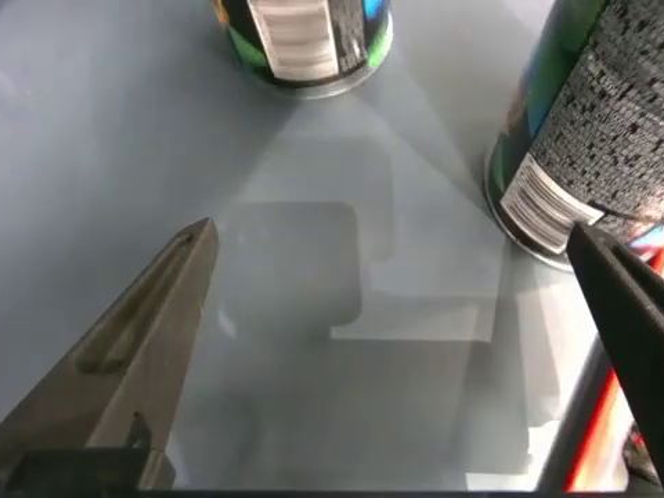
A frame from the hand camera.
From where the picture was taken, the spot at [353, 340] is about 0.15m away.
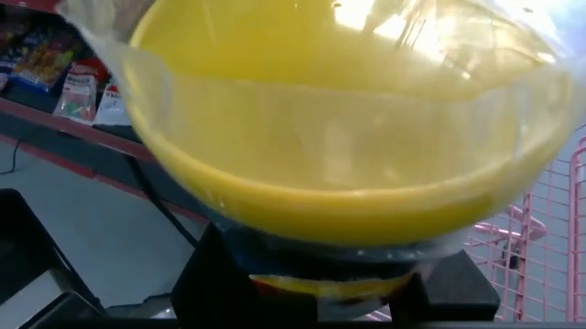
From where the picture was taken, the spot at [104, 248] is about 1.11m away.
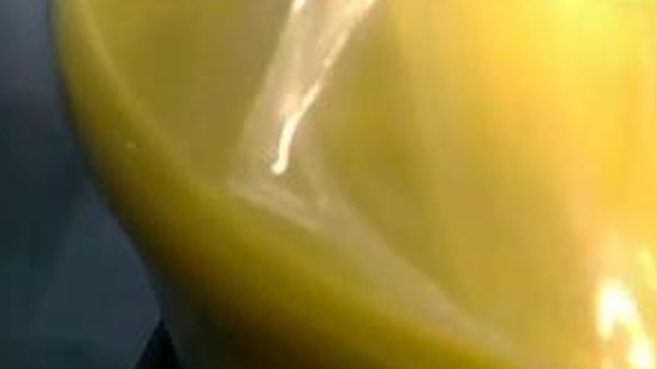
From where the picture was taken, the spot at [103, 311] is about 0.26m away.
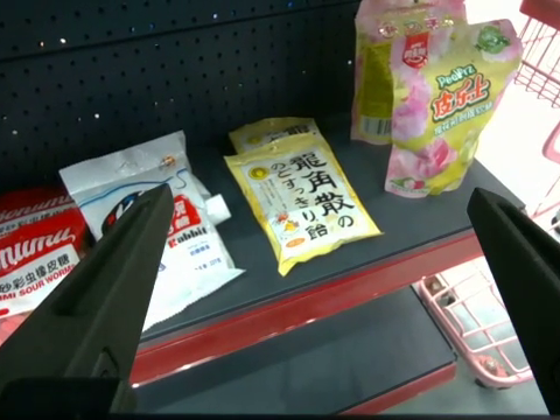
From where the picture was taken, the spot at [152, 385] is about 0.72m away.
